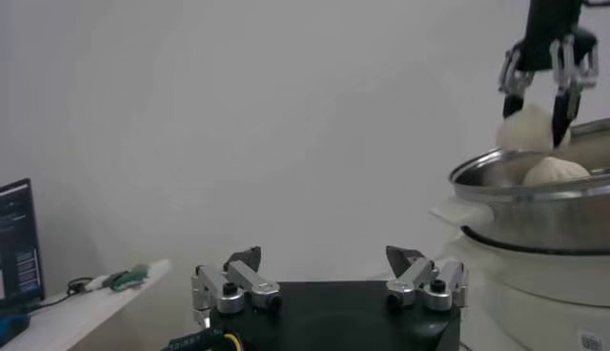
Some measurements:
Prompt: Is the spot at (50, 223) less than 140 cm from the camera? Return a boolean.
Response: true

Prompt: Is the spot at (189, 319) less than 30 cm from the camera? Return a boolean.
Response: false

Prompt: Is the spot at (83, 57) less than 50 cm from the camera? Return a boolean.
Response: false

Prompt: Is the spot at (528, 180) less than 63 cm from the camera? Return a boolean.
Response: true

